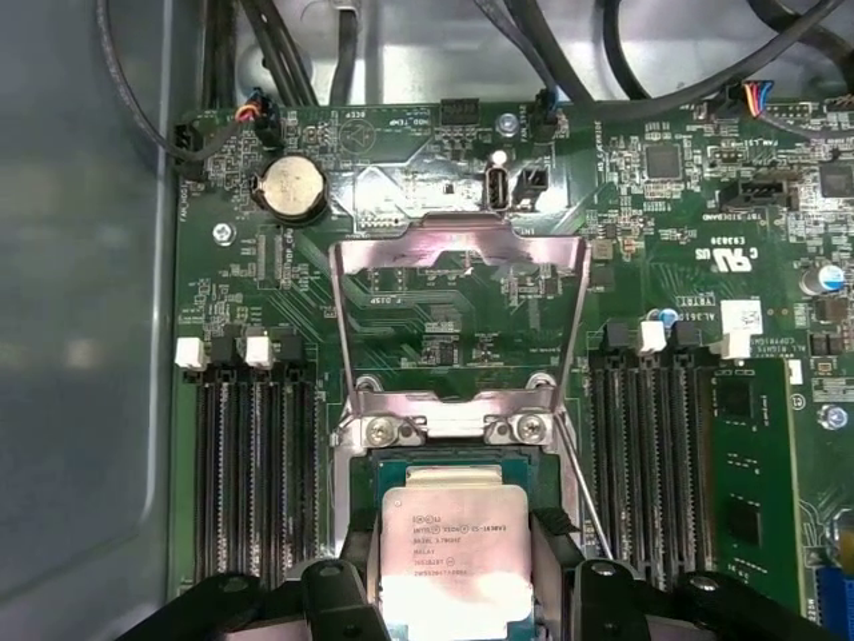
In this picture, the chip at x=662, y=156 is positioned, with respect to the green board at x=455, y=327, to the right.
To be horizontally centred in the photo, the white sticker at x=739, y=314 would need to move left.
The green board at x=455, y=327 is the target; the vertical direction the chip at x=662, y=156 needs to travel in the image is down.
Looking at the image, the white sticker at x=739, y=314 is positioned relative to the chip at x=662, y=156 in this vertical direction: down.
